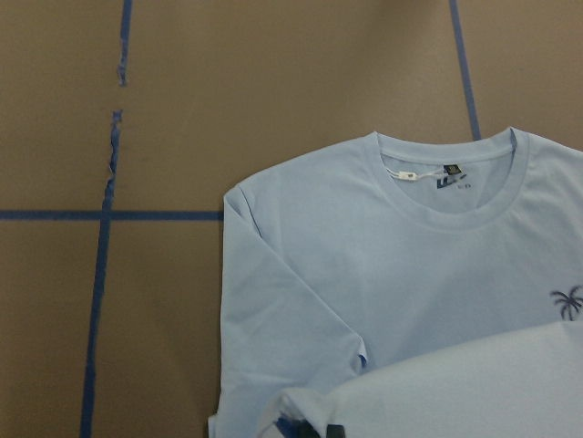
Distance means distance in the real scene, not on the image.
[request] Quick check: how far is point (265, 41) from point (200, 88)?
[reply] ~98 mm.
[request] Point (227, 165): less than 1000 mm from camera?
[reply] Yes.
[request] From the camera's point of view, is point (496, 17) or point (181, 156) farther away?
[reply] Point (496, 17).
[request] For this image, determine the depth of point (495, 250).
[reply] ~444 mm.
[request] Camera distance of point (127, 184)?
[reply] ~432 mm.
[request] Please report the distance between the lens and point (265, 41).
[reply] ~497 mm.
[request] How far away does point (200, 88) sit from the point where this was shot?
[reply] ~471 mm.
